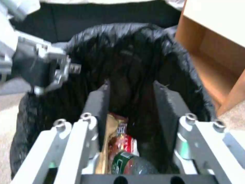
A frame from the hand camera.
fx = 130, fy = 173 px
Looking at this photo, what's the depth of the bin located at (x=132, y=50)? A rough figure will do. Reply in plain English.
The scene depth at the bin located at (x=132, y=50) is 24 centimetres.
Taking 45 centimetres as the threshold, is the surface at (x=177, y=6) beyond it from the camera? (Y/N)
Y
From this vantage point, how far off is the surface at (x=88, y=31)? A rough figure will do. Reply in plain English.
The distance between the camera and the surface at (x=88, y=31) comes out to 22 centimetres.
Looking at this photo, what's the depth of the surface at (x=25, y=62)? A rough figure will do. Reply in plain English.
The distance from the camera to the surface at (x=25, y=62) is 14 centimetres.
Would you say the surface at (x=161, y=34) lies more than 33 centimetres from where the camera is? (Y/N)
N
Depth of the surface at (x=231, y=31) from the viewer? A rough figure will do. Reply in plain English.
Looking through the camera, the surface at (x=231, y=31) is about 55 centimetres away.
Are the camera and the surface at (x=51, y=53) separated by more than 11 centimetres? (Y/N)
Y
